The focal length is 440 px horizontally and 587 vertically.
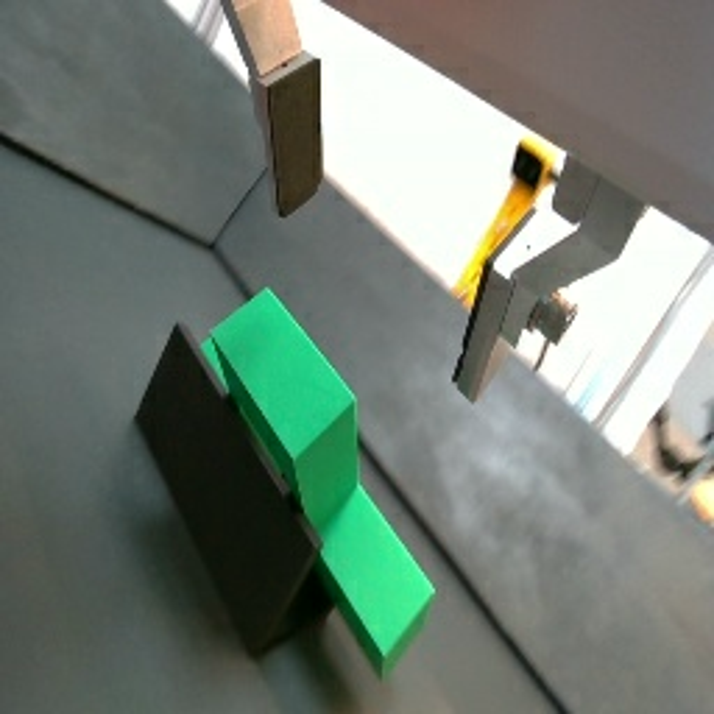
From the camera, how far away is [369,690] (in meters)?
0.212

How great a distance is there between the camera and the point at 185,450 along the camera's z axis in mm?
214

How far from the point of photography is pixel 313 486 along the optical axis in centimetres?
17.6

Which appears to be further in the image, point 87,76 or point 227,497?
point 87,76

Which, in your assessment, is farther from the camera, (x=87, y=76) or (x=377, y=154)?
(x=377, y=154)

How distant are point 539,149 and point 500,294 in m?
0.461

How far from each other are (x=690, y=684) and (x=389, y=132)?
604 millimetres

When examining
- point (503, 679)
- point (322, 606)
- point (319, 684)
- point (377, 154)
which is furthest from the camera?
point (377, 154)

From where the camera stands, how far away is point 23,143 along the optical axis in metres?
0.378

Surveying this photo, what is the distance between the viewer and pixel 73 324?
10.27 inches

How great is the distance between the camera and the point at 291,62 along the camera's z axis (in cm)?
13.8

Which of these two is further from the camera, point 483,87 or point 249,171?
point 249,171

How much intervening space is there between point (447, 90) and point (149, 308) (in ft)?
1.650

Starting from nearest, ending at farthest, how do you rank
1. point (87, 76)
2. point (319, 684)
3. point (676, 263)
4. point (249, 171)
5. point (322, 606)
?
point (319, 684), point (322, 606), point (87, 76), point (676, 263), point (249, 171)

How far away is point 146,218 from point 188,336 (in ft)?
1.051

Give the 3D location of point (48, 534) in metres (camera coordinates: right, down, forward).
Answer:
(-0.111, 0.048, 0.160)

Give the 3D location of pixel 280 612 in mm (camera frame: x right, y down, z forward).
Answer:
(-28, 77, 177)

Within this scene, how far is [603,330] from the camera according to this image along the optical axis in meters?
0.523

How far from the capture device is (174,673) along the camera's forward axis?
0.509ft

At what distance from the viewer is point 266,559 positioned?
7.15 inches

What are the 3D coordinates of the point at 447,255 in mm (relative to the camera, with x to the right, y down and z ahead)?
(142, -112, 624)

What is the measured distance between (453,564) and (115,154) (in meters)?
0.449

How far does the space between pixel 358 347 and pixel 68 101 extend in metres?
0.336
